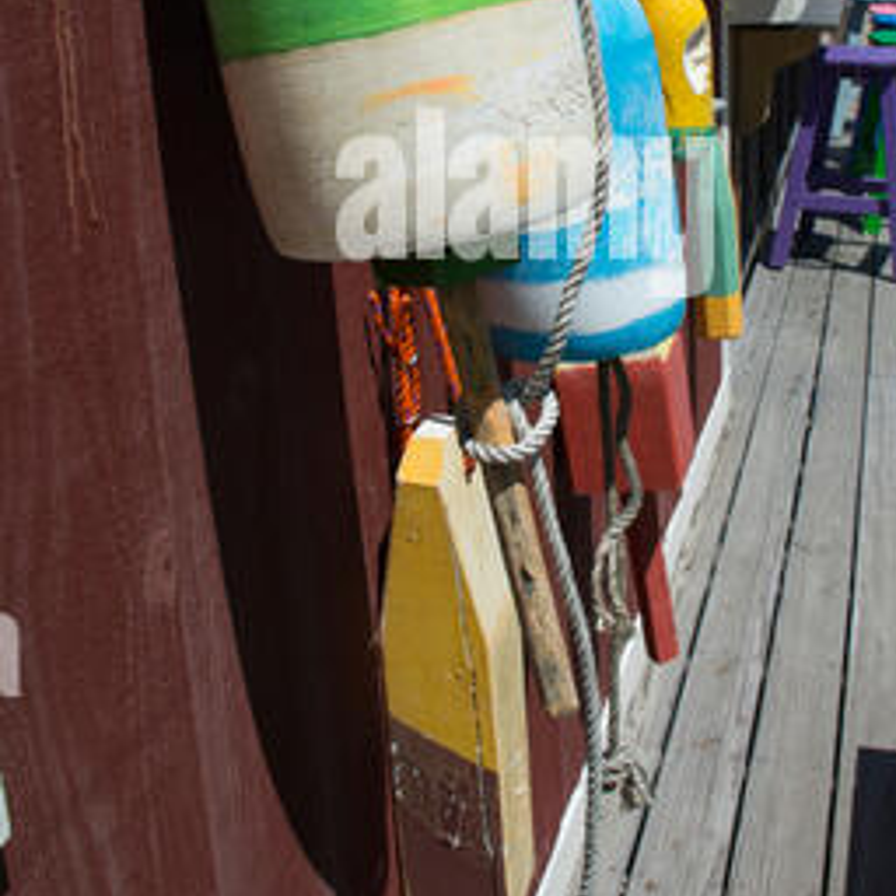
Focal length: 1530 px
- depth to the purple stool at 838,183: 484.0 cm.
